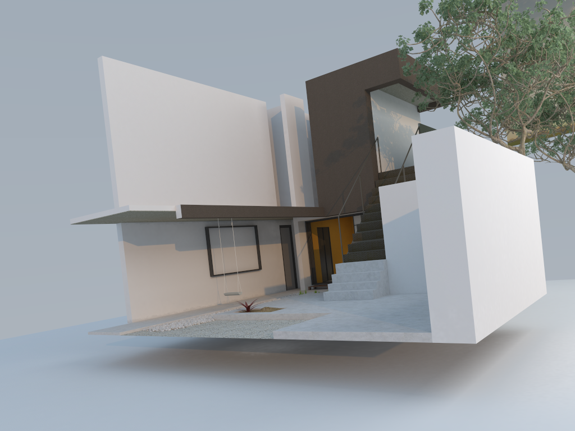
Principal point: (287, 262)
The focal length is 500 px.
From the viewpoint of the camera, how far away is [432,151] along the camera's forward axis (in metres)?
5.47

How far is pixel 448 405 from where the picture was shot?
212 inches

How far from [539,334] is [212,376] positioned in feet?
18.2

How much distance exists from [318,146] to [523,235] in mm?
7184

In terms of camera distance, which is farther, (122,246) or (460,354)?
(122,246)

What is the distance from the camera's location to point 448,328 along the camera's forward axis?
18.1 ft

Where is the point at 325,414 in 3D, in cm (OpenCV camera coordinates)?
(43, 169, 552)

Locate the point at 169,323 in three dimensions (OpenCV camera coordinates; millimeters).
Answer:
(-2405, 1246, 10088)

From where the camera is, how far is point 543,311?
1067 centimetres

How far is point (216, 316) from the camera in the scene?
10018mm

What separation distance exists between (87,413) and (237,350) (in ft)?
12.3

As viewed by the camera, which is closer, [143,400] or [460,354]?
[143,400]

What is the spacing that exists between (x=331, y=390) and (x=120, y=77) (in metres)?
8.52

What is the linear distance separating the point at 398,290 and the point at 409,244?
97 cm

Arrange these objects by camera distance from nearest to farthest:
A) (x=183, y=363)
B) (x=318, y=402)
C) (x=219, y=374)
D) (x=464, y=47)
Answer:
(x=318, y=402) → (x=219, y=374) → (x=183, y=363) → (x=464, y=47)

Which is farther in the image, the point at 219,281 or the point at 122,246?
the point at 219,281

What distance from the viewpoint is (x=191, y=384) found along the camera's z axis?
7.58 m

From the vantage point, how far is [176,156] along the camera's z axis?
477 inches

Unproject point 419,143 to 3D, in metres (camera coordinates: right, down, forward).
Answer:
(1.48, -1.33, 5.55)

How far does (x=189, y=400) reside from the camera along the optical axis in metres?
6.69

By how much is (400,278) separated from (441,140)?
5059 millimetres

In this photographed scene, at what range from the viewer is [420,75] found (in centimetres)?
1061

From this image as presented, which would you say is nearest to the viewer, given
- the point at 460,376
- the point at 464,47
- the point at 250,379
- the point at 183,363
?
the point at 460,376
